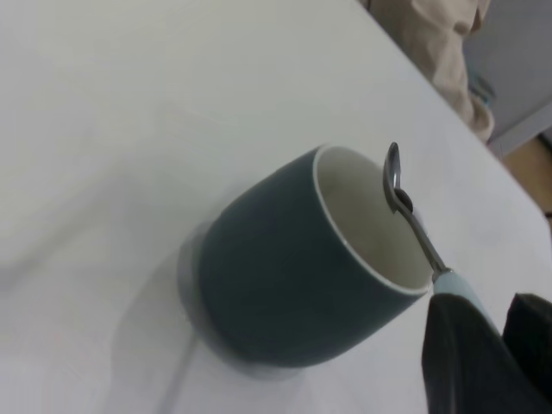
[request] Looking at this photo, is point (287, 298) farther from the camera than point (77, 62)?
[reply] No
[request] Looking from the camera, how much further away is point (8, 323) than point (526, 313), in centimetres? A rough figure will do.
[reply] Around 8 centimetres
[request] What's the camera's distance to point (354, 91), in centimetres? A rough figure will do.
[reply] Around 53 centimetres
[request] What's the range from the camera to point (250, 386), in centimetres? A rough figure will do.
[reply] Around 25 centimetres
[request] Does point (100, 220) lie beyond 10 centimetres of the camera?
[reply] Yes
